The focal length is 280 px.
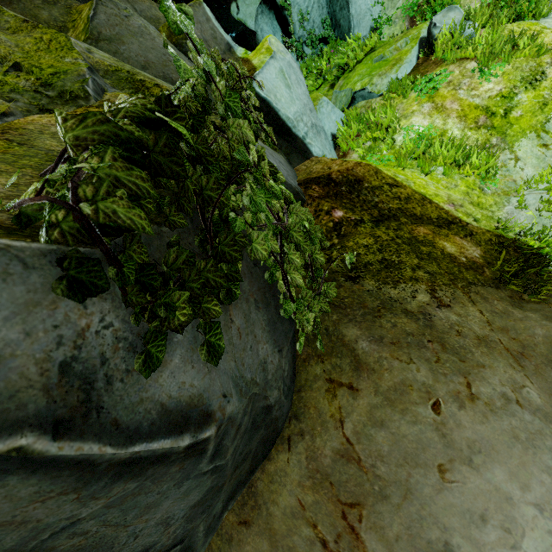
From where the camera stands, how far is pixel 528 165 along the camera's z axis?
4602 millimetres

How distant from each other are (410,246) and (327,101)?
5.00 metres

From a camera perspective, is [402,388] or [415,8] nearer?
[402,388]

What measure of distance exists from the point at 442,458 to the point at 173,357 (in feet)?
6.83

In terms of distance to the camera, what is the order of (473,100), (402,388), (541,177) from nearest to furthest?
(402,388) → (541,177) → (473,100)

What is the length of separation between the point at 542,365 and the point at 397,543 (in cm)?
207

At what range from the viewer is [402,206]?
3.54 metres

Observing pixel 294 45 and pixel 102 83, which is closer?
pixel 102 83

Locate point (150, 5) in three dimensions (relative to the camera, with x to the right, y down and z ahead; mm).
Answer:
(-2265, -4879, 4980)

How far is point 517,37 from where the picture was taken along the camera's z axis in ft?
16.9

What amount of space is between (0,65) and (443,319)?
422 centimetres

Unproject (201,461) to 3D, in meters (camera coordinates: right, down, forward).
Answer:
(-0.31, 0.77, 1.15)

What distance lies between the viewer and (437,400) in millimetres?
2016

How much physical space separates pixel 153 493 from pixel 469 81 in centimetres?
740

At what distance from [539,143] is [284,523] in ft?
21.1

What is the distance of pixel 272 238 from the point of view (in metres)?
1.67

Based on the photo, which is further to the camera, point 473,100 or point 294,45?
point 294,45

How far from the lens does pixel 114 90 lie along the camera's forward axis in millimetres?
2422

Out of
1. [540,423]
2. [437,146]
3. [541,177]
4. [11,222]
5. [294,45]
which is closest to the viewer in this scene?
[11,222]

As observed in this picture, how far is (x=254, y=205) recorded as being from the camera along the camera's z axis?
1518mm

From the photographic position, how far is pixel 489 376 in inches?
89.2

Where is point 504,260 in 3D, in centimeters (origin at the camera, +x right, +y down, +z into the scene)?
(295, -21, 357)

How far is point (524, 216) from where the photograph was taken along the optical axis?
163 inches
